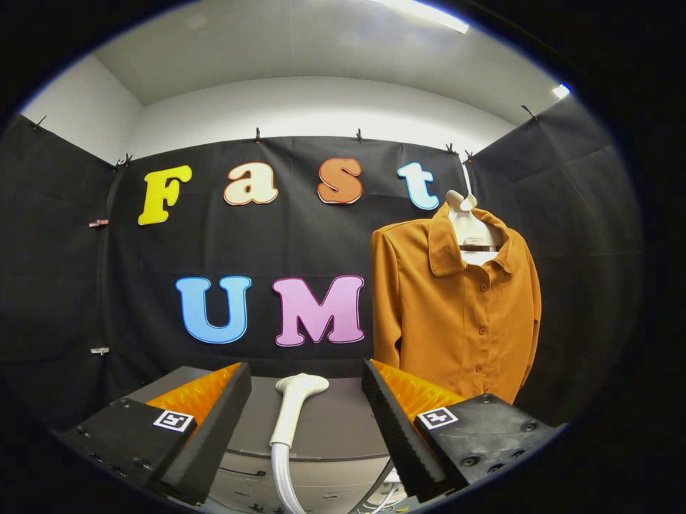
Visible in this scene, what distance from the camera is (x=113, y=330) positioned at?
67.4 centimetres

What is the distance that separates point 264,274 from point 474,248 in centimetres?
73.5

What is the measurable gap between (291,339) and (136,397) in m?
0.64

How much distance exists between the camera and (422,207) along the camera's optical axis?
1061 mm

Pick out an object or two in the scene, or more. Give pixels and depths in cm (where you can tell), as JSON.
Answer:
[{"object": "white hanger", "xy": [468, 221]}, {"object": "grey table", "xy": [331, 427], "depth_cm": 30.0}]

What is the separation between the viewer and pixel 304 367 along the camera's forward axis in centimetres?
83.3

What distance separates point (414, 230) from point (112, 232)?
1317 mm

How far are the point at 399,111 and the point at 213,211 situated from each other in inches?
51.73

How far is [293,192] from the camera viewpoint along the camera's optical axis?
37.25 inches

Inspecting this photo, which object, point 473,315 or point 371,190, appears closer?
point 473,315

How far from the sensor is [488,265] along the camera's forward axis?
0.42 metres

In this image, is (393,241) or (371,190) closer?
(393,241)

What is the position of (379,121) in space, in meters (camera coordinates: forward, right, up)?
(1.150, 0.247, 0.916)

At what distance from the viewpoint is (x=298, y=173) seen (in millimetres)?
968

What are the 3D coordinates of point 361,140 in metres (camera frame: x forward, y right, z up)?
(1.072, 0.120, 0.692)

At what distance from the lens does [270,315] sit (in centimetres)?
85.2

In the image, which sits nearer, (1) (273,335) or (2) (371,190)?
(1) (273,335)

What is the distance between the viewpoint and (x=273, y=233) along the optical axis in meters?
0.91
